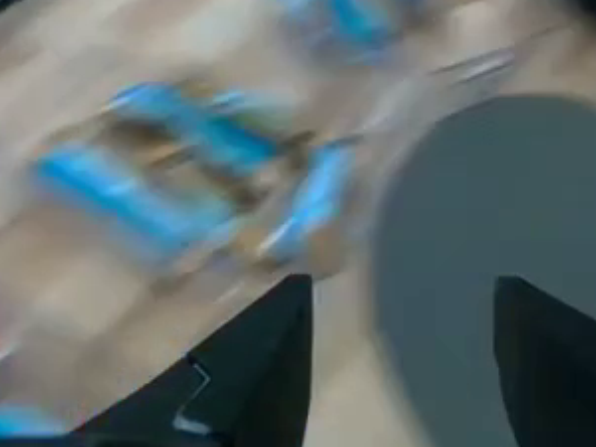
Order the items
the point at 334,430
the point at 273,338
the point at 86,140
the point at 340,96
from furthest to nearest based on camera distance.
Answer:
the point at 340,96 > the point at 86,140 > the point at 334,430 > the point at 273,338

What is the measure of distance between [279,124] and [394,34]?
14.6 cm

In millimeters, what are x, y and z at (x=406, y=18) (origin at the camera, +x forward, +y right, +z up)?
(561, 98, 183)

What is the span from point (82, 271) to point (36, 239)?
3.6cm

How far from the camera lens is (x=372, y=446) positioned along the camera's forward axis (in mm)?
402

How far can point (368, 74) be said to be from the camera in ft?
1.727

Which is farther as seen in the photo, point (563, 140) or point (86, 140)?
point (563, 140)

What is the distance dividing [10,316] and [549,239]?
37.8 cm

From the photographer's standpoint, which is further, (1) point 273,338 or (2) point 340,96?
(2) point 340,96

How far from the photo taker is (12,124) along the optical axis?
1.476 feet

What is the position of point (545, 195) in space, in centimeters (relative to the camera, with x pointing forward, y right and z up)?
(50.5, 20.0, 2.2)

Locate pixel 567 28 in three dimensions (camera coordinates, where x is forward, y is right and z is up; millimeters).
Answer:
(597, 262, 189)

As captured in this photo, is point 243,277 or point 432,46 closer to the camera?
point 243,277

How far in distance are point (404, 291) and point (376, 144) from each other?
0.121m

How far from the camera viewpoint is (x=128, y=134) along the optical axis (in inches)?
18.19

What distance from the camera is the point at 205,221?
0.444 meters

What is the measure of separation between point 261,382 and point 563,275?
0.456 metres

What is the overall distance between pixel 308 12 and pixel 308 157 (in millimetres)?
142

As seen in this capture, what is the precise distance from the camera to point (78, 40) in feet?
1.603

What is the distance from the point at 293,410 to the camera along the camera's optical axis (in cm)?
8.7

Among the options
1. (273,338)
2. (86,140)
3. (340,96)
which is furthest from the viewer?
(340,96)

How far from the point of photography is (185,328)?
0.413 meters

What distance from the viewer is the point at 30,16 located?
48.9 centimetres
